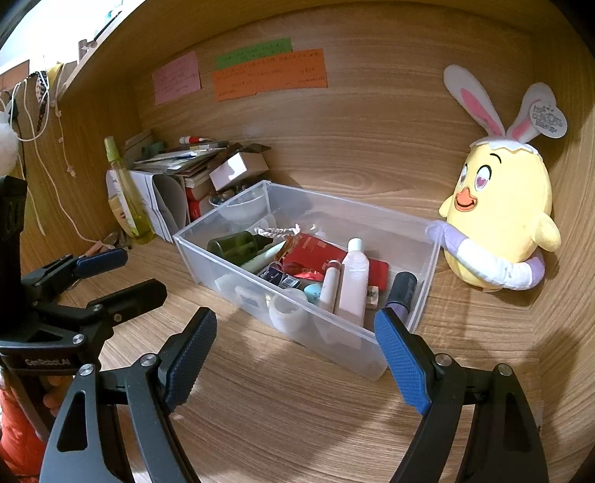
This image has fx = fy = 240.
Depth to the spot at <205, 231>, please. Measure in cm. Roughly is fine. About 28 centimeters from the camera.
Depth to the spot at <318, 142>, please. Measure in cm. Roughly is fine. About 35 centimeters from the camera.
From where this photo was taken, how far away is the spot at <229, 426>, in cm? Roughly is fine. 15 centimeters, roughly.
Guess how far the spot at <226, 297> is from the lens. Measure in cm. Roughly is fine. Somewhere near 26 centimeters.
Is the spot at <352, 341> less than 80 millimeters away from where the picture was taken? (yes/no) No
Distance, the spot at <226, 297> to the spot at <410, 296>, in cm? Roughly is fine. Around 20 centimeters, point to point.
